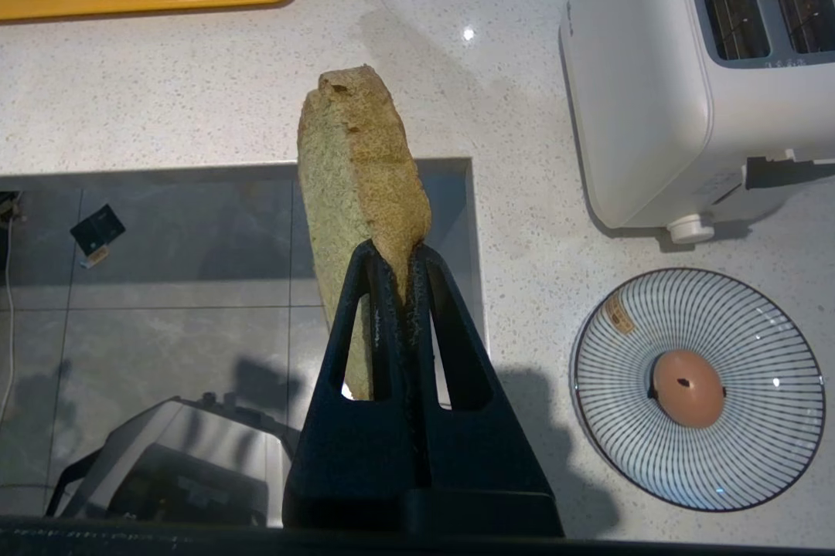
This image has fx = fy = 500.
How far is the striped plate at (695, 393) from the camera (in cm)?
39.1
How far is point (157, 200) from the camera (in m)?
1.370
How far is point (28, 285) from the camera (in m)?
1.334
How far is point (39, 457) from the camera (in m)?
1.233
